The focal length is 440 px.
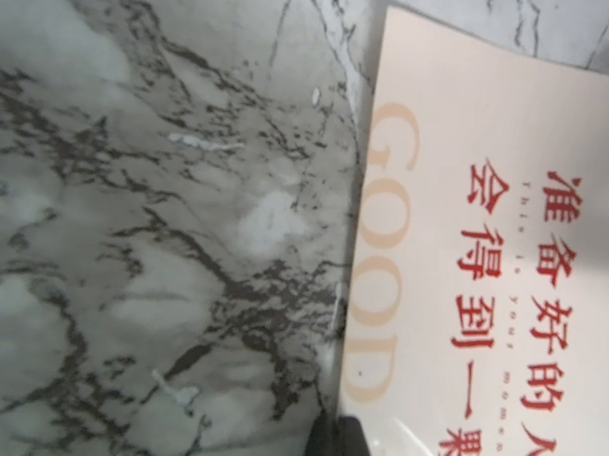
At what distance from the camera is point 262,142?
0.085m

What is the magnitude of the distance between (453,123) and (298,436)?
0.071 m

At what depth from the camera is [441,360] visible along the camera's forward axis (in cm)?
10.2

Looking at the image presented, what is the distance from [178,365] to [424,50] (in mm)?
79

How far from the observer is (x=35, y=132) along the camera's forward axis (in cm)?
7.4

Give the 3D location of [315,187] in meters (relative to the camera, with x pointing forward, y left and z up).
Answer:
(0.089, -0.003, 0.008)

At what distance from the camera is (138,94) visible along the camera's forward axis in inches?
3.05

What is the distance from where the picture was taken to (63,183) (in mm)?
76

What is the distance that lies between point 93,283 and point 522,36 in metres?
0.106

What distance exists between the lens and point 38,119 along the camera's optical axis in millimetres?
73

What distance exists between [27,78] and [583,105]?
0.123 metres

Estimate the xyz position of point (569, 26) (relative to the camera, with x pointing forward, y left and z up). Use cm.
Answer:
(10.5, -6.8, 4.8)

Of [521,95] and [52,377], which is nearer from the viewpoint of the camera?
[52,377]

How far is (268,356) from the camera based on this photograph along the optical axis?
0.294 ft

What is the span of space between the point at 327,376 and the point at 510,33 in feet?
0.279

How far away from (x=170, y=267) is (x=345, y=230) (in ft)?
0.114

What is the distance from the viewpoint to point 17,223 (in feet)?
0.244

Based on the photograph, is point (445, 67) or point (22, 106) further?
point (445, 67)

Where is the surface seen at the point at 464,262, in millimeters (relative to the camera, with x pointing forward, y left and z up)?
(102, -38, -7)

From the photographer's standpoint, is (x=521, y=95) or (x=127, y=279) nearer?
(x=127, y=279)

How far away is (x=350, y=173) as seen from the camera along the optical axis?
3.58 inches
